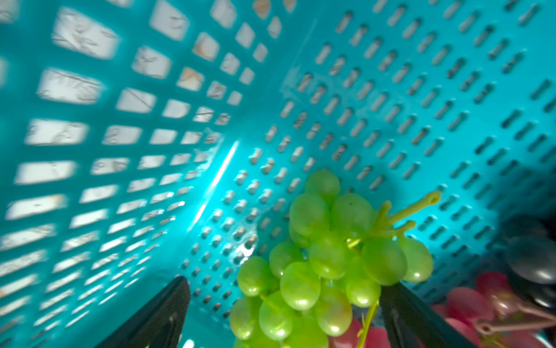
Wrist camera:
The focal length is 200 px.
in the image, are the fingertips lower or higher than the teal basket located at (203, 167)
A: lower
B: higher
A
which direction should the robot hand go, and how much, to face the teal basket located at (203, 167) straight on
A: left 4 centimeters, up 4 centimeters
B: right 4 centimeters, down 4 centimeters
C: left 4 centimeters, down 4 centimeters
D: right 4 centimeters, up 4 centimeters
A
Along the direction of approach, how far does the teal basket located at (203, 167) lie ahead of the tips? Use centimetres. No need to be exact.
3 centimeters.
